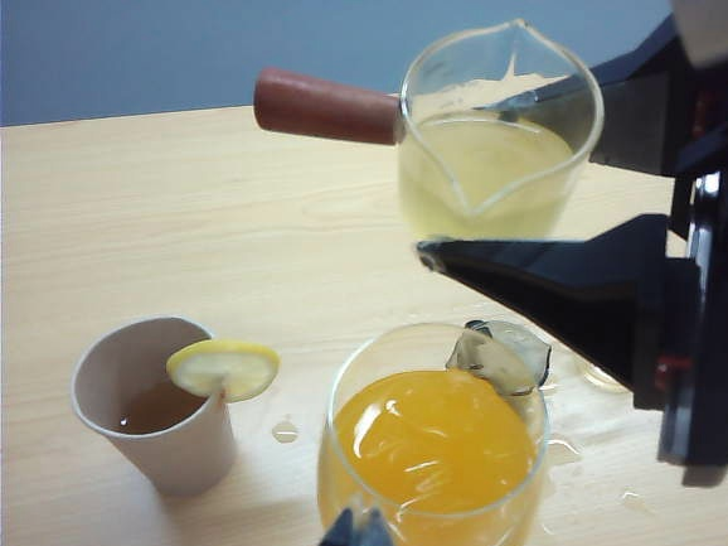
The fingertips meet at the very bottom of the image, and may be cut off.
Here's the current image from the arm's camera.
The Euclidean distance from the gripper fingertips to the lemon slice is 21 centimeters.
